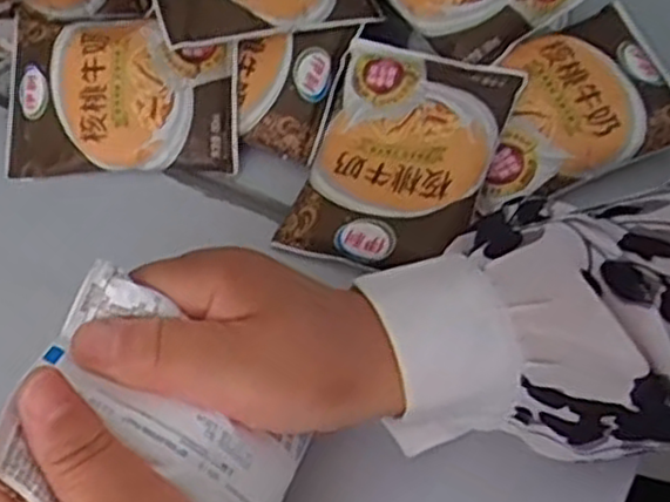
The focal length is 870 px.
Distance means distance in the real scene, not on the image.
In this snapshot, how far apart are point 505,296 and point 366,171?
143 millimetres

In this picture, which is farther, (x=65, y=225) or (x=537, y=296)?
(x=65, y=225)

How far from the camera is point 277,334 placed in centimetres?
30.9

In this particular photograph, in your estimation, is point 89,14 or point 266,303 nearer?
point 266,303

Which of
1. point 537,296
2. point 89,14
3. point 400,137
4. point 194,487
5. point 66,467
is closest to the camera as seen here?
point 66,467

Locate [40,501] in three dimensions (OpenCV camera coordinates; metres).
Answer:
(-0.092, 0.079, 0.272)

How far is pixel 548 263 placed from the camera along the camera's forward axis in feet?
1.14

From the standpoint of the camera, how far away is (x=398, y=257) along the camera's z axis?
1.468ft

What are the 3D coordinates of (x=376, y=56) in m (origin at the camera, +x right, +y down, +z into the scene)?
(0.022, -0.106, 0.479)

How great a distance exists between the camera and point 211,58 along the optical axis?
19.29 inches

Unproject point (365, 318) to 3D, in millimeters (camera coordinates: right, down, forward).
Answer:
(12, 26, 335)

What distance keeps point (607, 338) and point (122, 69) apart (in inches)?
11.72

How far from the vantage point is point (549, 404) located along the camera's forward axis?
0.35 m

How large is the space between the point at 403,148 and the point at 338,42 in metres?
0.08

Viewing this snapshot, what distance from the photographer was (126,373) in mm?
301

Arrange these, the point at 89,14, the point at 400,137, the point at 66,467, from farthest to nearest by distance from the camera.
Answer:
the point at 89,14
the point at 400,137
the point at 66,467

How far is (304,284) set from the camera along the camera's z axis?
33.9cm

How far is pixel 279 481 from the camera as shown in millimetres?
337

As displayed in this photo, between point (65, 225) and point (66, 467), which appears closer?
point (66, 467)

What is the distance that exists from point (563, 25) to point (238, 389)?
31.6 cm

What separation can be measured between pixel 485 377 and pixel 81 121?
0.901 ft

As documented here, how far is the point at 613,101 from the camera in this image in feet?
1.52

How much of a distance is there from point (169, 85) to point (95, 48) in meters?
0.05
